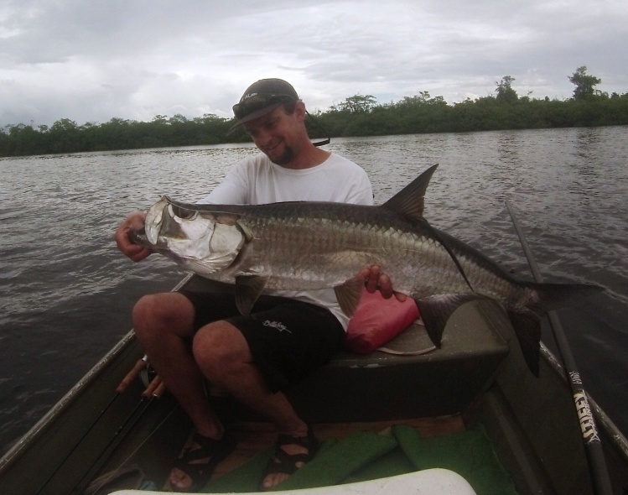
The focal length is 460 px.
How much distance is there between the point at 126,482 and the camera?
2768 mm

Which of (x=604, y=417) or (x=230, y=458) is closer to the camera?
(x=604, y=417)

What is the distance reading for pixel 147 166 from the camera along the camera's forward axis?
38969mm

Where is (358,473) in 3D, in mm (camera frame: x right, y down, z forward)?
(289, 1471, 3027)

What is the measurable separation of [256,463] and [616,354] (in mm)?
5426

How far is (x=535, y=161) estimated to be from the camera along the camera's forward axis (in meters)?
25.6

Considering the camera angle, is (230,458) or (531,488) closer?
(531,488)

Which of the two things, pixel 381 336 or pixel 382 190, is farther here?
pixel 382 190

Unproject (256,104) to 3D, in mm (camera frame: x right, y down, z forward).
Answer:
(-413, -1021, 3320)

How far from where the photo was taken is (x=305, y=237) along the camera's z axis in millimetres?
2959

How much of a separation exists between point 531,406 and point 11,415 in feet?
19.1

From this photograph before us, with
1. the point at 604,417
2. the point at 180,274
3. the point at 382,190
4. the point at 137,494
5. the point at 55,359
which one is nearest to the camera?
the point at 137,494

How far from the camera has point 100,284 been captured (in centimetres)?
992

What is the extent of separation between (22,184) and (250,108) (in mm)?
29538

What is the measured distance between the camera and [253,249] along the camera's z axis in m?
2.99

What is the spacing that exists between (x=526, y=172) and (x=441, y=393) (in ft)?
68.9

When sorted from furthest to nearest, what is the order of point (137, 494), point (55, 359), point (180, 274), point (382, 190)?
1. point (382, 190)
2. point (180, 274)
3. point (55, 359)
4. point (137, 494)

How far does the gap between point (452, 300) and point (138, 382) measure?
7.99ft

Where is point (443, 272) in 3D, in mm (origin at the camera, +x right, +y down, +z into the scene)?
(802, 154, 2889)

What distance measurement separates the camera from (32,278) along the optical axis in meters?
10.5

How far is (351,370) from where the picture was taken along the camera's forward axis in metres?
3.29

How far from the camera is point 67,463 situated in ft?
9.21

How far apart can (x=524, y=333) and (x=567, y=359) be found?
1.48ft
